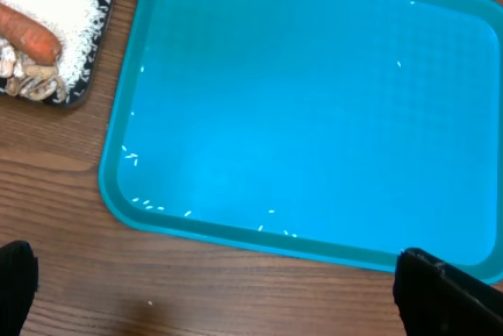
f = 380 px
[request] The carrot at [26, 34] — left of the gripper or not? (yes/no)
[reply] Yes
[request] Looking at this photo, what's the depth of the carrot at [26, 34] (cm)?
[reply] 31.4
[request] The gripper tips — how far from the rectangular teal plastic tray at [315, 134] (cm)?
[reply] 29.6
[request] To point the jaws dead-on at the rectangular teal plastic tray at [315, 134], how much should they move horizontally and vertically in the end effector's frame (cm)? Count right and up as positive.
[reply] [9.6, -9.7]
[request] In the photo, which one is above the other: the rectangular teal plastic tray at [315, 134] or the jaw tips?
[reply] The rectangular teal plastic tray at [315, 134]
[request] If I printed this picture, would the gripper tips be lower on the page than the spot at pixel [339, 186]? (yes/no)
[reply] Yes
